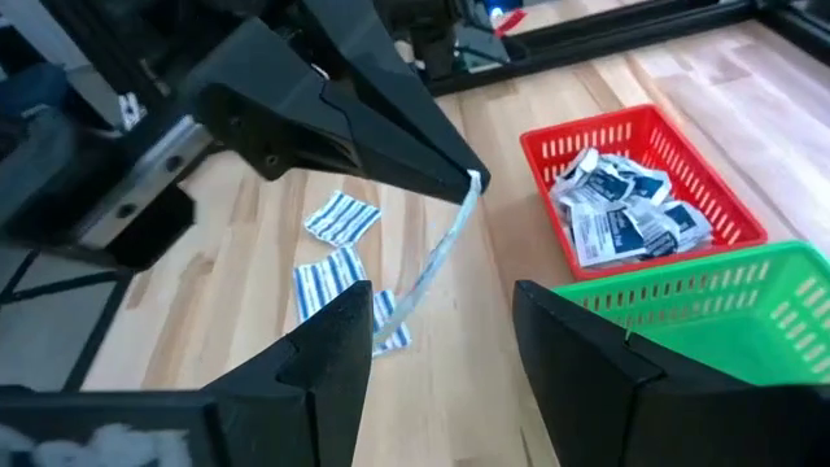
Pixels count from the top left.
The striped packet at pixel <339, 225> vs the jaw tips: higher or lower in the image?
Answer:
Higher
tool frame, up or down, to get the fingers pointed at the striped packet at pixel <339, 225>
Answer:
Down
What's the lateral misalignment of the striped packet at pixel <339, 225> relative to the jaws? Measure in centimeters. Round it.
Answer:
8 centimetres left
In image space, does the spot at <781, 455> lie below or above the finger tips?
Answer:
Below
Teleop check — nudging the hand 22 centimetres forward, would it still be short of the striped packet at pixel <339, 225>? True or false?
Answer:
True
